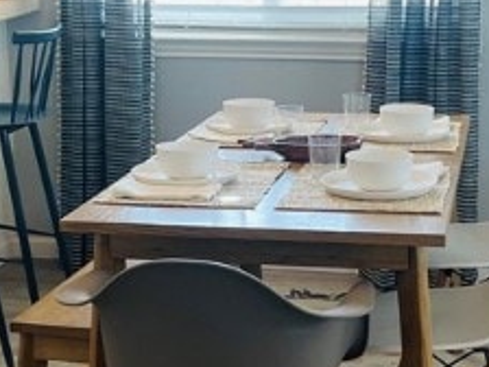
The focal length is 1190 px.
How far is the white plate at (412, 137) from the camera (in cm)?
321.9
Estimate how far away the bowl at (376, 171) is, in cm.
264.3
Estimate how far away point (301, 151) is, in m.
3.178
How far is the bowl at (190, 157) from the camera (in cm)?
277.3
